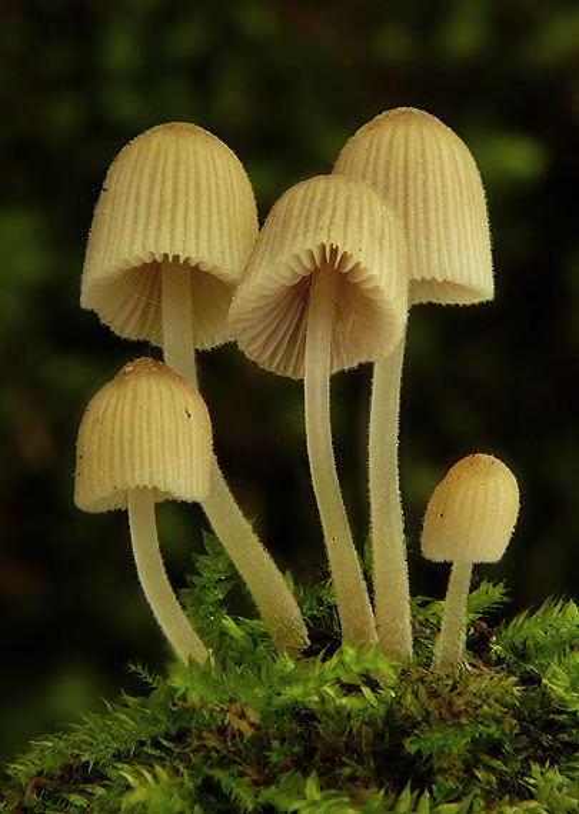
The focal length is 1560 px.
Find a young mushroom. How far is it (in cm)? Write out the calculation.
Position in the image: (433, 274)
Opposite edges: (386, 651), (429, 116)
Span in the image = √((429 - 386)² + (651 - 116)²) = 537 px
Actual span ≈ 3.1 cm
Depth = focal length × actual span / span in the image = 1560 × 3.1 / 537 = 9.0 cm
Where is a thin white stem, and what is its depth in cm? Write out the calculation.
Position in the image: (219, 491)
Opposite edges: (162, 263), (290, 654)
Span in the image = √((290 - 162)² + (654 - 263)²) = 411 px
Actual span ≈ 2.4 cm
Depth = focal length × actual span / span in the image = 1560 × 2.4 / 411 = 9.1 cm
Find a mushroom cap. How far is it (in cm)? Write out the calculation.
Position in the image: (169, 223)
Opposite edges: (137, 337), (200, 129)
Span in the image = √((200 - 137)² + (337 - 129)²) = 217 px
Actual span ≈ 1.2 cm
Depth = focal length × actual span / span in the image = 1560 × 1.2 / 217 = 8.6 cm
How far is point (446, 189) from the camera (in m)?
0.089
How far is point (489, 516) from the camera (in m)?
0.088
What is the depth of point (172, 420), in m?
0.083
